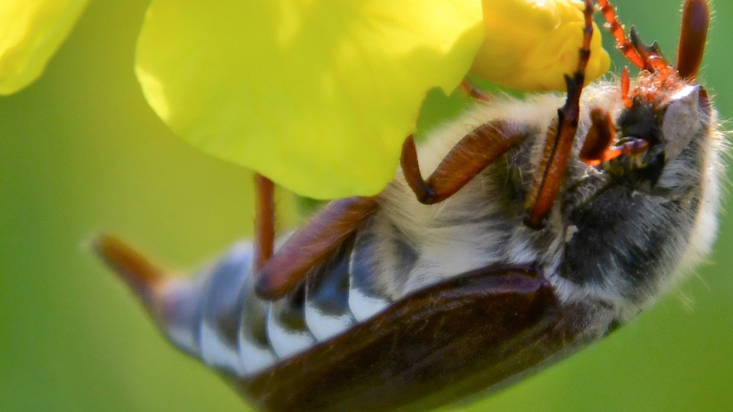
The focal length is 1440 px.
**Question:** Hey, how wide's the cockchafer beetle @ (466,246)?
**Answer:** About 1.1 centimeters, judging by the image.

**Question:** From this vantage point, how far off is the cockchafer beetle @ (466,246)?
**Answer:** It's about 6.3 centimeters away.

